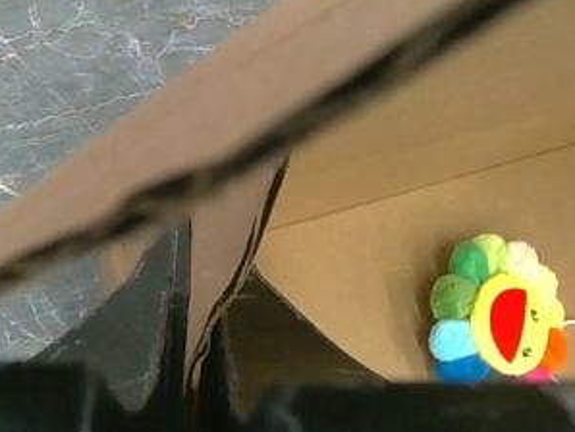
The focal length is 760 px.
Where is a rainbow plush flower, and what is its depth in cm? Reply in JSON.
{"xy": [498, 313], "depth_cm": 29.5}
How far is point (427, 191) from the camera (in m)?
0.338
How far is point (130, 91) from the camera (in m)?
0.332
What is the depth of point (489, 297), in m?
0.296
